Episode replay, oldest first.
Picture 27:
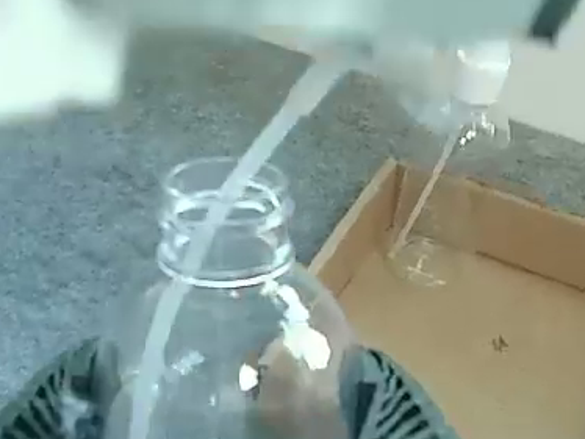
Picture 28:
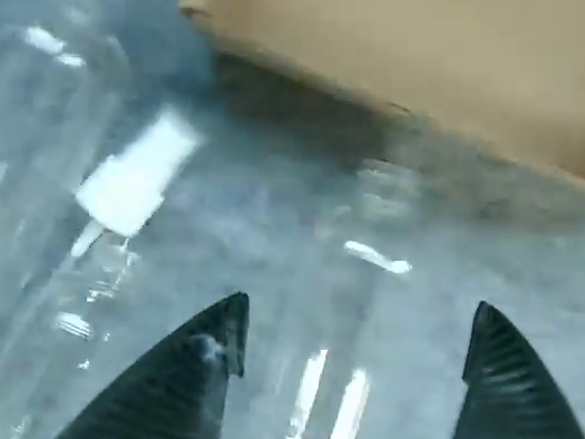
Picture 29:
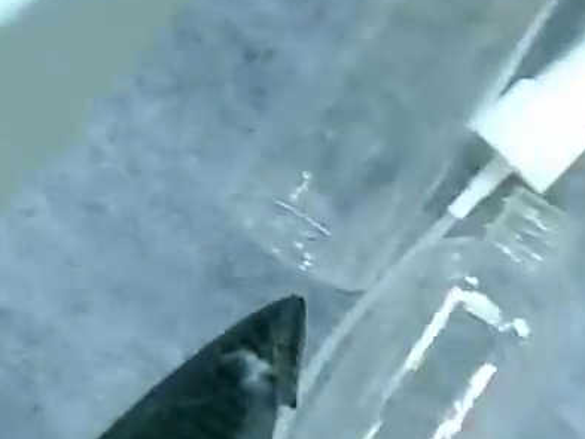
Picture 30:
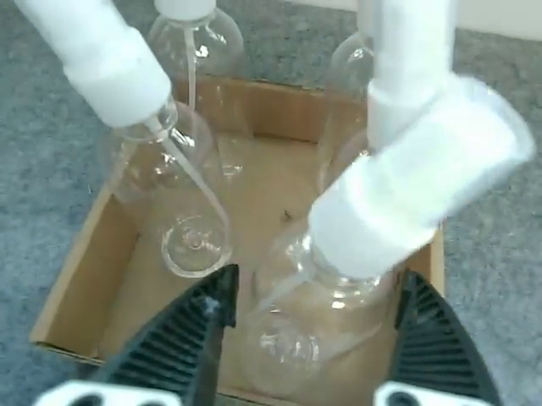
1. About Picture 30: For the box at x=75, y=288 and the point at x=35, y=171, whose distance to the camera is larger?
point at x=35, y=171
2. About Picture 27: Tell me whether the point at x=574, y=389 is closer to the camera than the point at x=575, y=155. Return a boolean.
True
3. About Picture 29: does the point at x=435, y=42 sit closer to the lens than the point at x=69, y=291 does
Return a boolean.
True
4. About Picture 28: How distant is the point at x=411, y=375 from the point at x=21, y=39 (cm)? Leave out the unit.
17.6
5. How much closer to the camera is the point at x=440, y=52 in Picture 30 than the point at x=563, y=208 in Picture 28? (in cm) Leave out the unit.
8.0
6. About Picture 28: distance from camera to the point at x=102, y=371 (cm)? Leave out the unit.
18.2
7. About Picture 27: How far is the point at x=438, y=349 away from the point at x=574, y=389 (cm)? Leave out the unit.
5.9
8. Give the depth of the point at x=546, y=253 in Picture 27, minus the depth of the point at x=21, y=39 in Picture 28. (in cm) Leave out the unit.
19.0
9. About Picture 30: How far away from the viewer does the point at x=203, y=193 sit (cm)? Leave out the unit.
15.0
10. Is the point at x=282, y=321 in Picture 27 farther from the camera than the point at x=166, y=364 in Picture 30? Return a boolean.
True
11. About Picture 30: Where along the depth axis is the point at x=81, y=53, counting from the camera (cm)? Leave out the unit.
9.1
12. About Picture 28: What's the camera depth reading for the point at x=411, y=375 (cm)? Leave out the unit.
17.8
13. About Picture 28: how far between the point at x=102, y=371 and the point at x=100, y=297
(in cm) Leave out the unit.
2.7
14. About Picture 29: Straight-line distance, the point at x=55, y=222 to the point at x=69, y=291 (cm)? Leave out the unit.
2.0
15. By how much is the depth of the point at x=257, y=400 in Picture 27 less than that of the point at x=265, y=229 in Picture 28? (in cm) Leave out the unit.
6.7
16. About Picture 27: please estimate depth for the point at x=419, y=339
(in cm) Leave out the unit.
32.9
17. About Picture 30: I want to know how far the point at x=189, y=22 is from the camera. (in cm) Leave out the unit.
14.2
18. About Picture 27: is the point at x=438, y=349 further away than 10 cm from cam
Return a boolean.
True
